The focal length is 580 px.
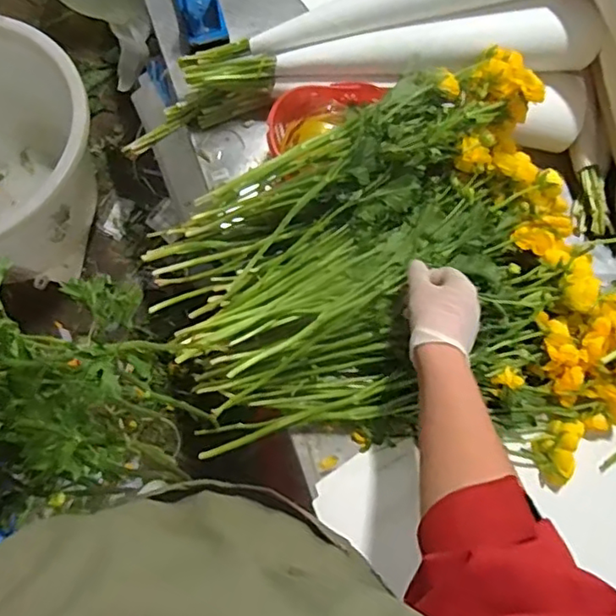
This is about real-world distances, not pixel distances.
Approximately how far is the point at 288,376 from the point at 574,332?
1.066ft

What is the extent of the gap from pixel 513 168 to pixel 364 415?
0.338 meters

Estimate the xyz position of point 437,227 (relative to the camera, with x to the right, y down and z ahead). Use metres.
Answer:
(0.152, -0.097, 0.684)

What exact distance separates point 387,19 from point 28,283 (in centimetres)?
109.5

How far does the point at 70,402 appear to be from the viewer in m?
0.402

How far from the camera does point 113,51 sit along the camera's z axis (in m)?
1.713

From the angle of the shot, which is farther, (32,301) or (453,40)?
(32,301)

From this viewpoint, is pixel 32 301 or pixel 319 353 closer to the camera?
pixel 319 353

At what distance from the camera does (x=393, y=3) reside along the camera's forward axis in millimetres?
718

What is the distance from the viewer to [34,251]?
49.74 inches

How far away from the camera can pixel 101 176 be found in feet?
5.226

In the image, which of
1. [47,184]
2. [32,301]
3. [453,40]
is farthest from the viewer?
[32,301]

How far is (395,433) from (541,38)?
519 mm

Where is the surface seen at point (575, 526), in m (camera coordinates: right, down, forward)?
(0.284, 0.229, 0.661)

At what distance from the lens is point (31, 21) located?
1.776 m

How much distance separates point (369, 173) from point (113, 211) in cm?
111.5

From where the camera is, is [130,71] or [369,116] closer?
[369,116]

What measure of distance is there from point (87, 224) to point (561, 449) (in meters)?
1.206

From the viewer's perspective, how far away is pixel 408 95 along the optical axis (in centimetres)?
66.1

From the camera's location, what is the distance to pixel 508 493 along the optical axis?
42.4cm

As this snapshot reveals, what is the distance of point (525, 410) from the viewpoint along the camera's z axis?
0.672m

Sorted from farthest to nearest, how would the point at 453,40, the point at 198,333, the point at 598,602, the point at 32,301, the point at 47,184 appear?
the point at 32,301
the point at 47,184
the point at 453,40
the point at 198,333
the point at 598,602

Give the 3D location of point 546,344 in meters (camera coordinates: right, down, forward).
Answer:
(0.259, 0.037, 0.653)
